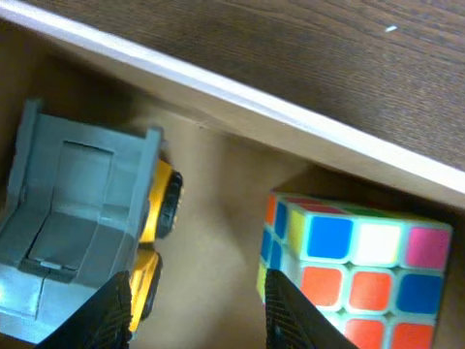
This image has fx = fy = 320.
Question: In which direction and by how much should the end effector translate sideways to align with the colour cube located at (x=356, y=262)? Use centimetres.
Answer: 6.5 cm right

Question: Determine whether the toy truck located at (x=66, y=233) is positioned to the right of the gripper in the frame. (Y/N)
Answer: N

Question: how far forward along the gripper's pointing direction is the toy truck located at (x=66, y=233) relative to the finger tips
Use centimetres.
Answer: 2.7 cm

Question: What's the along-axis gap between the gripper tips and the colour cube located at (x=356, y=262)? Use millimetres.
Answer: 25 mm

